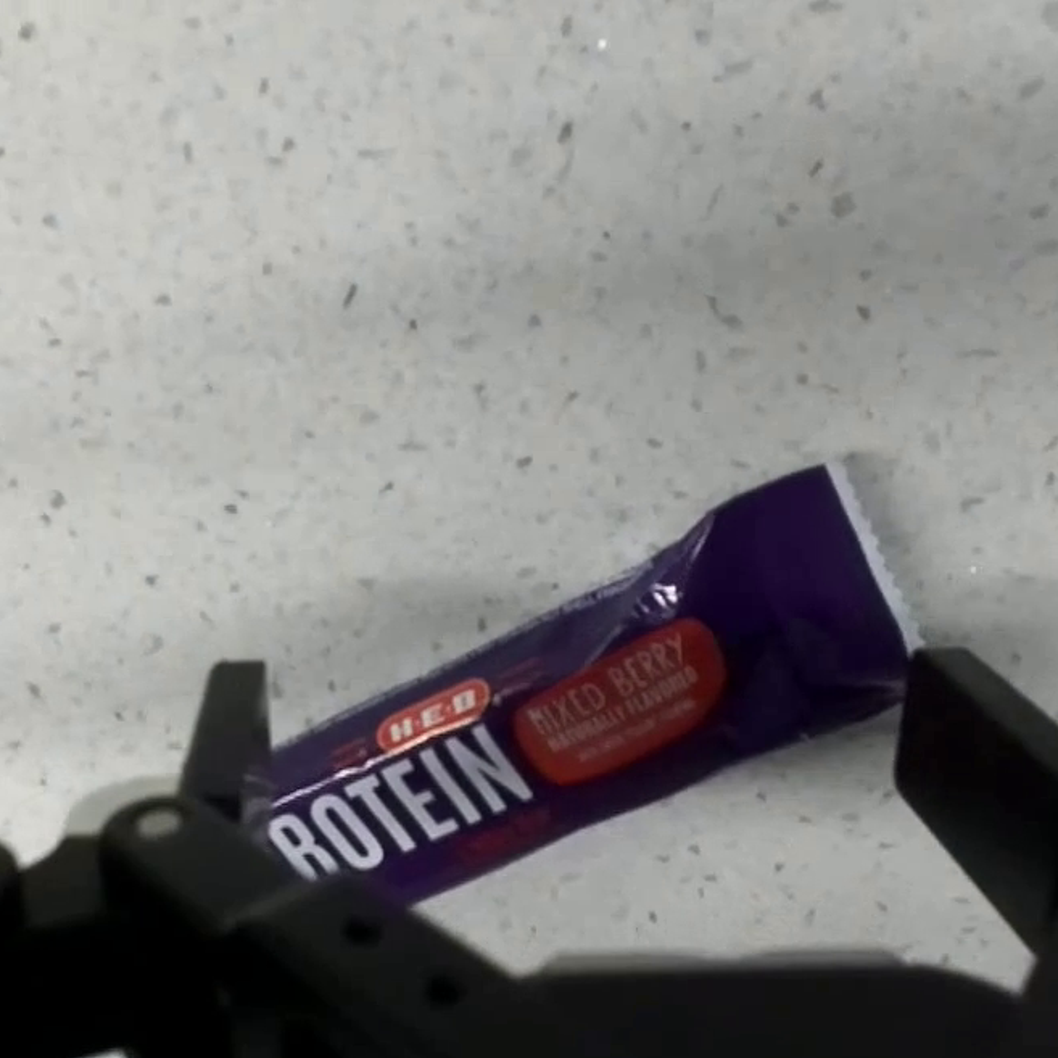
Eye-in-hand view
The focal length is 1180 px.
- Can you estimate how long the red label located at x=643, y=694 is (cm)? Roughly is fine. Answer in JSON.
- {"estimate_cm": 4}
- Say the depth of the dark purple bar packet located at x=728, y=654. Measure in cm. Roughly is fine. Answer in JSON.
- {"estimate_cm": 19}
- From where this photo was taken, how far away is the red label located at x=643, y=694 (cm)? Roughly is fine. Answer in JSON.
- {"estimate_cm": 19}
